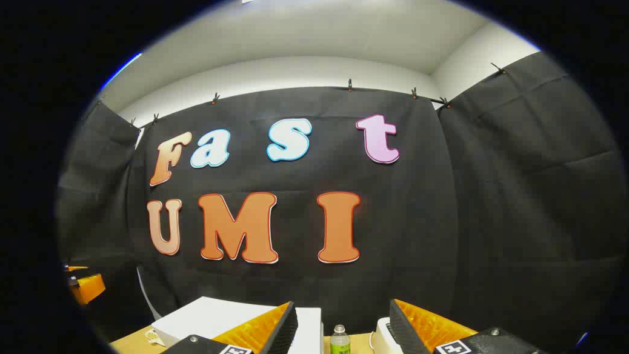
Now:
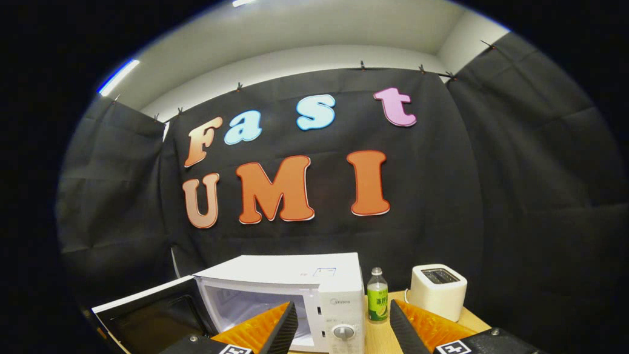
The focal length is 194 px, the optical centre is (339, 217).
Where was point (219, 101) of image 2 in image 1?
[193, 113]
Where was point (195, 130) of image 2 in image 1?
[164, 144]
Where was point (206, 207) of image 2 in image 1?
[168, 233]
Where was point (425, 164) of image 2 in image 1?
[402, 208]
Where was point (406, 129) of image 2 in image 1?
[387, 166]
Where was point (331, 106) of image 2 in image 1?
[306, 134]
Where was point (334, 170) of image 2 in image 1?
[303, 210]
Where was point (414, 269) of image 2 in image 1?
[379, 322]
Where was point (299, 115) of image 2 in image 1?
[270, 142]
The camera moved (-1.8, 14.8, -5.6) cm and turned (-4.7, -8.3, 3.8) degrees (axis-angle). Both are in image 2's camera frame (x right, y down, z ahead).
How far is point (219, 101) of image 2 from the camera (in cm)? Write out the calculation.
Same point in image 1: (193, 113)
Lens distortion: too large to triangulate
Depth by eye ≈ 83.4 cm
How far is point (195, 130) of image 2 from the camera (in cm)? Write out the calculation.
Same point in image 1: (164, 144)
Lens distortion: too large to triangulate
Depth by eye ≈ 83.8 cm
